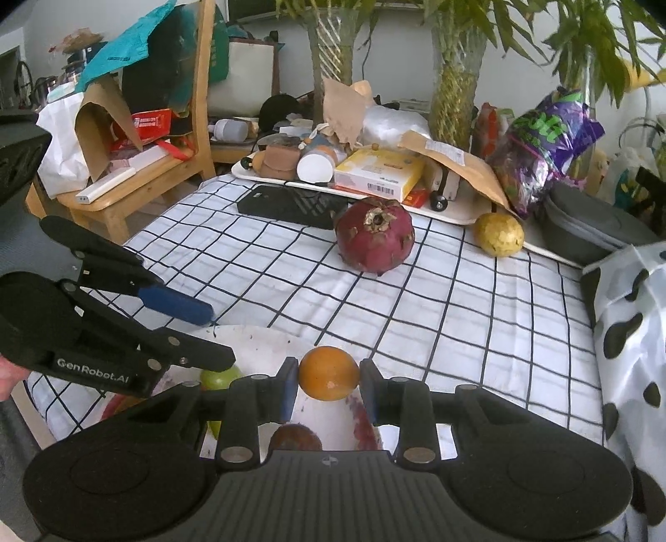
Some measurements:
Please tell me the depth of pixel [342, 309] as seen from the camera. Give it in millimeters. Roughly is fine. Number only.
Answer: 289
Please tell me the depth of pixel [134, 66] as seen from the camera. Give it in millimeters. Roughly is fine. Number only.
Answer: 683
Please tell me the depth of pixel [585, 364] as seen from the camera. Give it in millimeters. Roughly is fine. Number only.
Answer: 223
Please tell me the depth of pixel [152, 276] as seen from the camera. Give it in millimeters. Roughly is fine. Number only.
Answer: 189
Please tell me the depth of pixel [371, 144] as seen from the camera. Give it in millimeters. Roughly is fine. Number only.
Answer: 476
